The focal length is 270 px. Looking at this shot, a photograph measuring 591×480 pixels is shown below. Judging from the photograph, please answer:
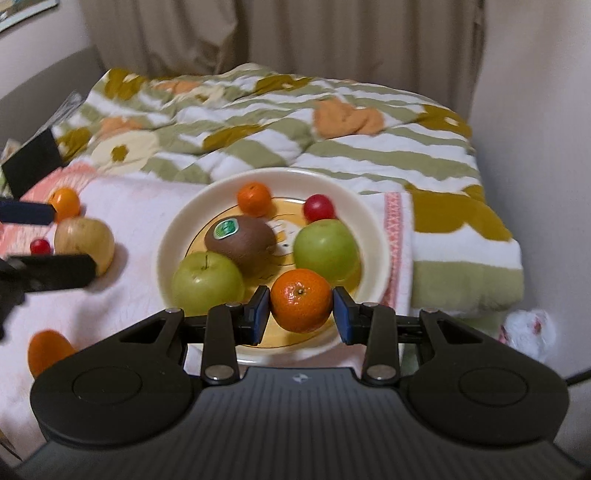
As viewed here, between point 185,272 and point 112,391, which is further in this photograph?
point 185,272

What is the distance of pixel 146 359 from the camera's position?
0.056 metres

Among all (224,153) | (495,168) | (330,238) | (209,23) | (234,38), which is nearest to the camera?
(330,238)

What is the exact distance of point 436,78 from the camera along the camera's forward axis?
3.493 ft

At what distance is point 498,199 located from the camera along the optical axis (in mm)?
738

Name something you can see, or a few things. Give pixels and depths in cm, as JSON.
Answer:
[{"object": "brown kiwi", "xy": [241, 240], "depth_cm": 21.0}, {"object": "small red fruit", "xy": [319, 208], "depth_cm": 25.8}, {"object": "smaller mandarin", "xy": [254, 199], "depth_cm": 26.5}, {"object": "pale pink-white cloth", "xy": [148, 206], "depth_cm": 31.0}, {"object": "cream plate", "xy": [365, 214], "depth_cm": 24.7}]

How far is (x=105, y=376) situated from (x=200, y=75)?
1.544 m

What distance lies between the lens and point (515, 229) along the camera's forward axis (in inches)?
24.44

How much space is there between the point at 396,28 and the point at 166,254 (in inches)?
50.50

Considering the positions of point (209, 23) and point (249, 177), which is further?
point (209, 23)

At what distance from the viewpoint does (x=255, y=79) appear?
1.044 meters

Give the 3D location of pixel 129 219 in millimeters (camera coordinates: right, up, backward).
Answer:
(-209, 10, -296)

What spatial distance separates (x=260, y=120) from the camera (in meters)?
0.811

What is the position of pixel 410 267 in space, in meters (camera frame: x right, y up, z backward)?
(0.101, -0.036, -0.234)

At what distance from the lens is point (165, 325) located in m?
0.079

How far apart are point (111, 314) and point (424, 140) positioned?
0.806 meters

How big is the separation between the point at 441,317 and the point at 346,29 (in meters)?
1.321

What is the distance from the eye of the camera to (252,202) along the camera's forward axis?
0.869 ft
